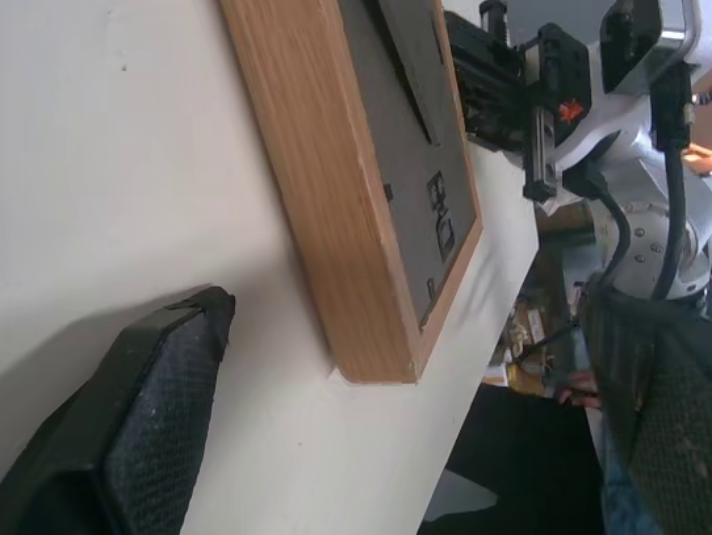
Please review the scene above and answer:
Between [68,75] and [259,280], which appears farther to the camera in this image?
[259,280]

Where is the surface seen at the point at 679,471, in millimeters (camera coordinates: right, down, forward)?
(43, 27, 68)

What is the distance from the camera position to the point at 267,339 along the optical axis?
0.119 metres

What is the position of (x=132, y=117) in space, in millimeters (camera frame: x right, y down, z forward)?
(-39, -26, 89)

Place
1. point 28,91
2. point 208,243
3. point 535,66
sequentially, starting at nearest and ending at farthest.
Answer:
point 28,91 → point 208,243 → point 535,66

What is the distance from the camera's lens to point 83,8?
0.268 ft

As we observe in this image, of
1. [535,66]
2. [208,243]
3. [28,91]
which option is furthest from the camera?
[535,66]

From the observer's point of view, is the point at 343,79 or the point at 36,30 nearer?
the point at 36,30

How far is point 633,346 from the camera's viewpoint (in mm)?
78

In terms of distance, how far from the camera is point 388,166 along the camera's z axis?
126 millimetres

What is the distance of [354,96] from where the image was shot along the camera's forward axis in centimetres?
11.0

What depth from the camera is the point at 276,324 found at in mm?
123

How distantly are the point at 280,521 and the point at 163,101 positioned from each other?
9.2 centimetres

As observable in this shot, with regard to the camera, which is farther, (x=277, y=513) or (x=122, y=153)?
(x=277, y=513)

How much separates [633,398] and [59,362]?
87 millimetres

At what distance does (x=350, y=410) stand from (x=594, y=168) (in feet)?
0.650

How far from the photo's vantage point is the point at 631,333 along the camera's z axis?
7.8cm

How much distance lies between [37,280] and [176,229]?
0.027 metres

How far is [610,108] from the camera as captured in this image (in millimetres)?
230

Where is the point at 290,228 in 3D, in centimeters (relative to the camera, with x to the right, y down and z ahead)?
(-1.6, -1.0, 13.1)

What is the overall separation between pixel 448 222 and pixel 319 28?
94mm

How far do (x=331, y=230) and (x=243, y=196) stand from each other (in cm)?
2.1

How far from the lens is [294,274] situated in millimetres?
132
